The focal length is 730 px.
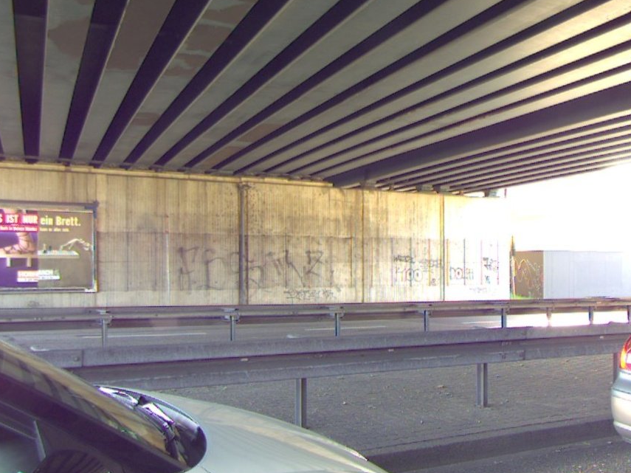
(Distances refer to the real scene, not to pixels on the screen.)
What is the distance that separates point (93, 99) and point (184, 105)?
6.74 ft

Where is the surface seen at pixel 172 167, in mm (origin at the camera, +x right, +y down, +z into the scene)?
(-5221, -2403, 26754)

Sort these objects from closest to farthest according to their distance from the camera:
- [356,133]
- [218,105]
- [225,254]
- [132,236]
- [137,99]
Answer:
[137,99], [218,105], [356,133], [132,236], [225,254]

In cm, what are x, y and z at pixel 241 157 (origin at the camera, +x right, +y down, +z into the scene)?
(-260, -267, 2584)

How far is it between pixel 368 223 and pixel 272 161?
5158 mm

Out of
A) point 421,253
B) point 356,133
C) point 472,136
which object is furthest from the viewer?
point 421,253

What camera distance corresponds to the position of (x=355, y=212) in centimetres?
3019

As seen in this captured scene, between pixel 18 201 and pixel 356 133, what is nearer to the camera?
pixel 356 133

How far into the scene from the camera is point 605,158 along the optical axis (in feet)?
86.3

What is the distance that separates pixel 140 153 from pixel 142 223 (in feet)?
8.09

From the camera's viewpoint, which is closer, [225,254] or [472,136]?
[472,136]

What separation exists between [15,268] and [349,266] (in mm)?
12773

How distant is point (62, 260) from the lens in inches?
962

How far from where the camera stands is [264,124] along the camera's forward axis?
1969 centimetres

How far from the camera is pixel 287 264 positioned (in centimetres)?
2858

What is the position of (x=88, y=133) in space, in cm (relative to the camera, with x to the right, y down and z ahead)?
(-657, -285, 2124)

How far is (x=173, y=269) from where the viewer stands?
26.4 metres

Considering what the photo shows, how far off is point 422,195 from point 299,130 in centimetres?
1258

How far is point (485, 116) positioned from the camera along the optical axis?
1895 cm

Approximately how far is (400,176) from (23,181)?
1590 cm

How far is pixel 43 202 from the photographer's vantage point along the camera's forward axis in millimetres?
24209

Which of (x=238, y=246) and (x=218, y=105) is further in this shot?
(x=238, y=246)

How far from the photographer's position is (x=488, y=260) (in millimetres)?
33888
